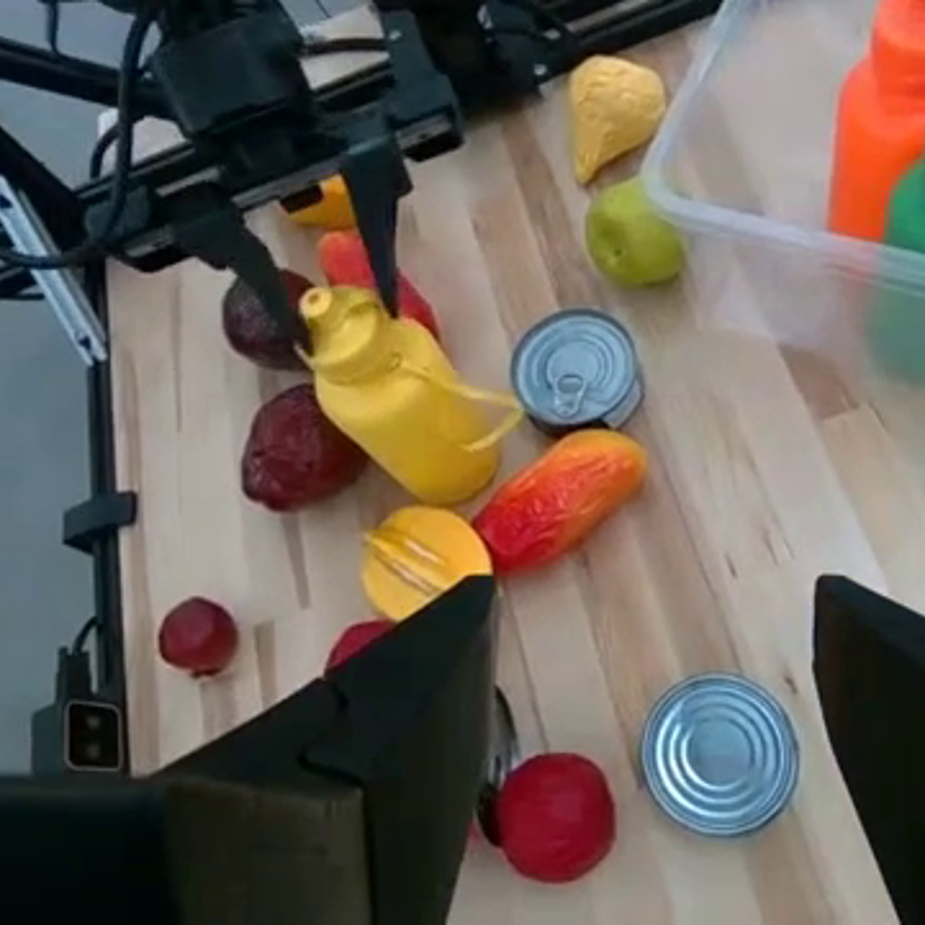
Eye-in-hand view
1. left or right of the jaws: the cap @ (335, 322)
left
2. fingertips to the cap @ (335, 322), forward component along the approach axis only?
12.1in
